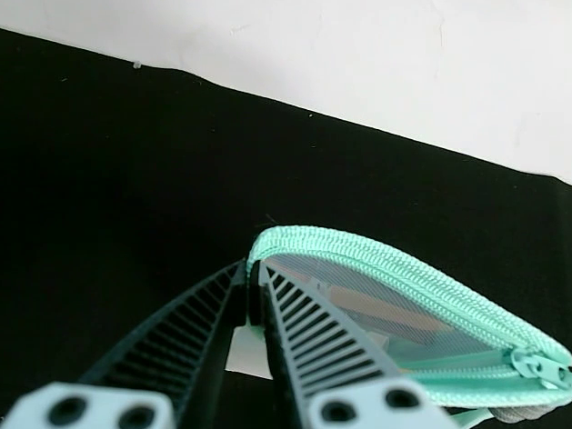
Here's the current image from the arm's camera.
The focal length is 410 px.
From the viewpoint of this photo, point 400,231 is 28.0 cm away.
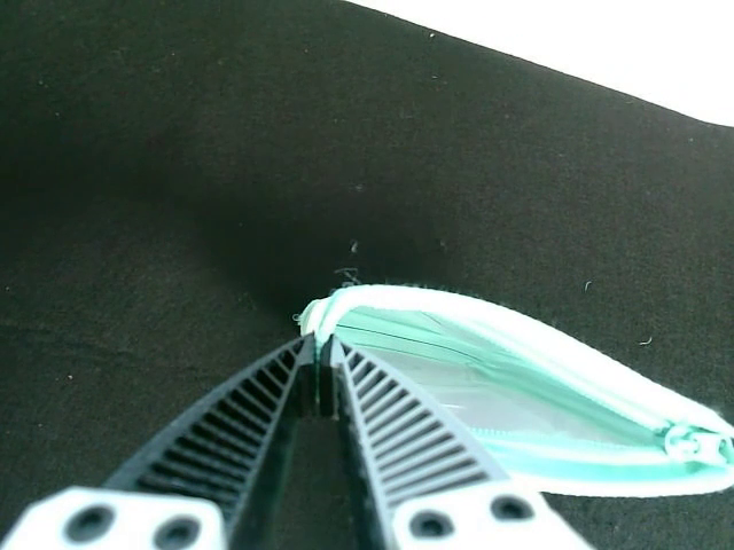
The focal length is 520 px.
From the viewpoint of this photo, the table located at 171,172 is 28.1 cm away.
